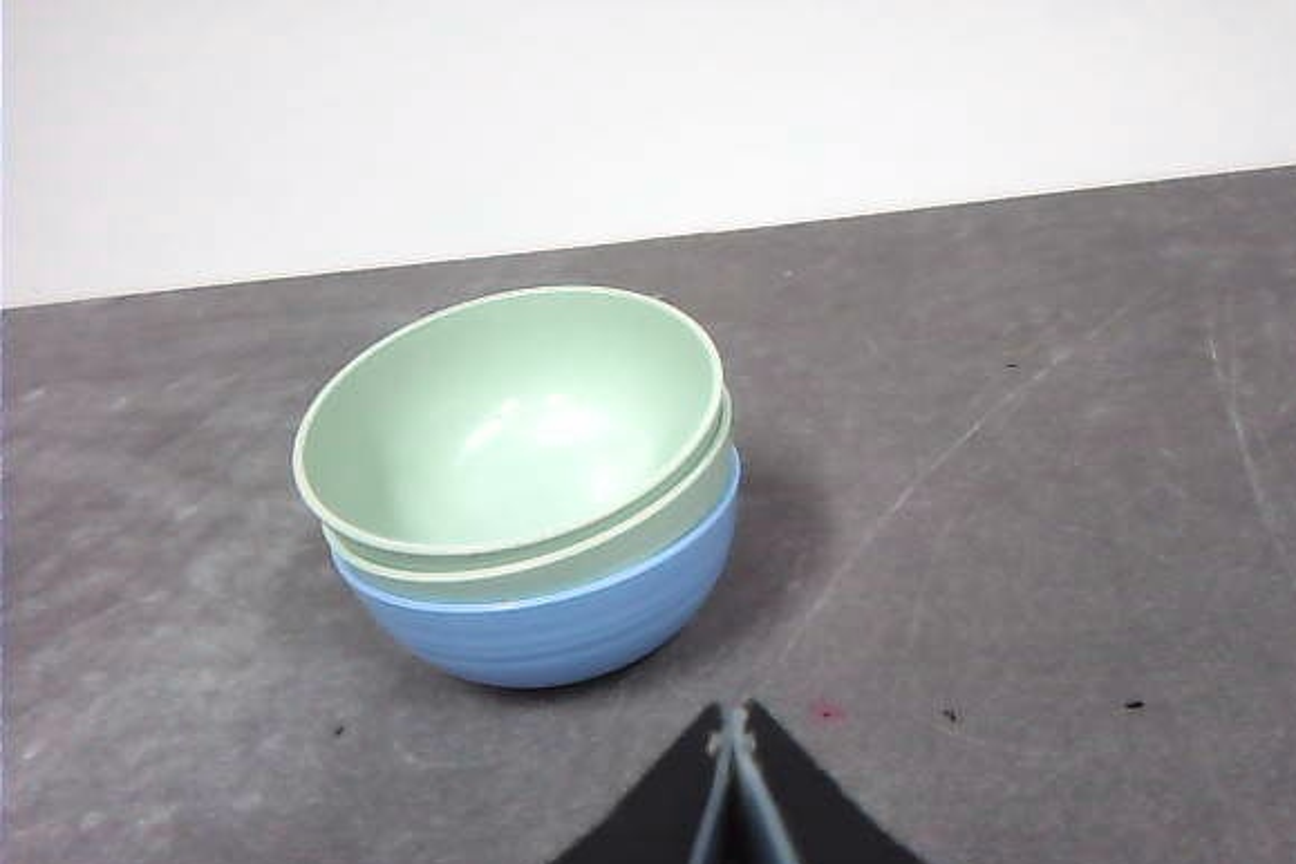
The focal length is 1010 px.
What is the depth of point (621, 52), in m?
0.67
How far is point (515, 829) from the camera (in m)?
0.29
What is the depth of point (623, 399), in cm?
36.7
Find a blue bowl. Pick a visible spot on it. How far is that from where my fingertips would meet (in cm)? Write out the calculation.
Where the fingertips would meet: at (733, 728), depth ≈ 13.4 cm
Blue bowl: at (585, 632), depth ≈ 29.6 cm
Forward = object depth - fingertip depth = 29.6 - 13.4 = 16.2 cm
Right of the fingertips ≈ -4.4 cm
Down from the fingertips ≈ 0.3 cm
Straight-line distance = sqrt(forward^2 + right^2 + down^2) = sqrt(16.2^2 + (-4.4)^2 + 0.3^2) = 16.8 cm
